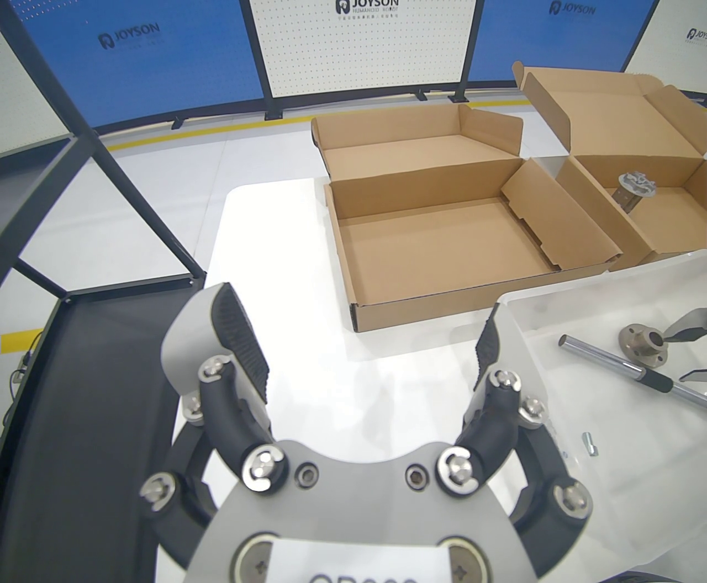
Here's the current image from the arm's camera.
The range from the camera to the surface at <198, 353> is 0.086 m.
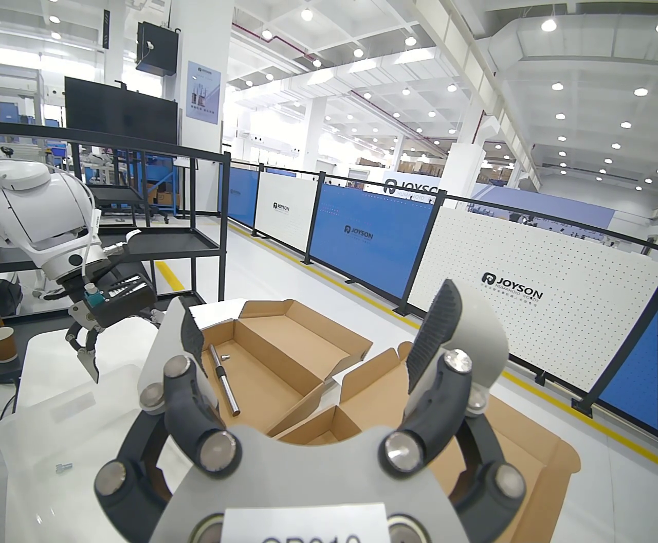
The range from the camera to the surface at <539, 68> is 2.914 m.
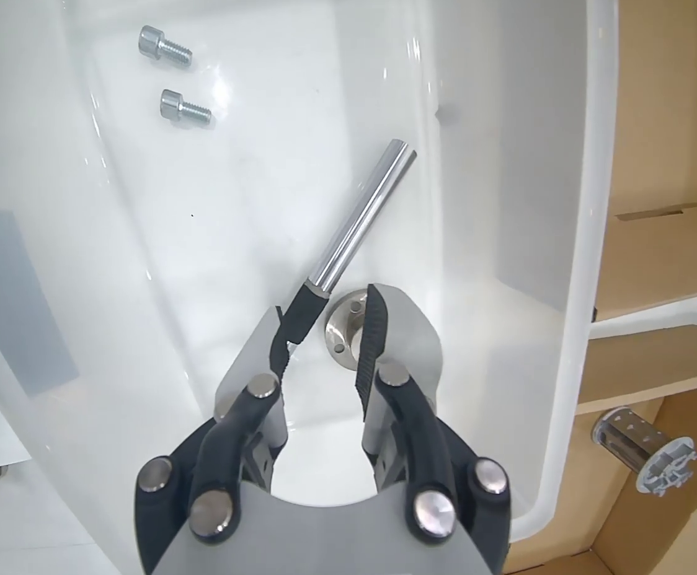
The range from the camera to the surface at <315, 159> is 0.164 m.
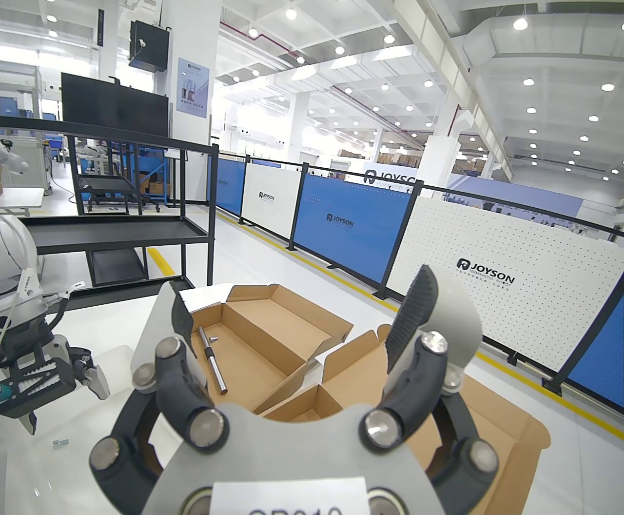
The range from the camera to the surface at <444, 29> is 2.525 m.
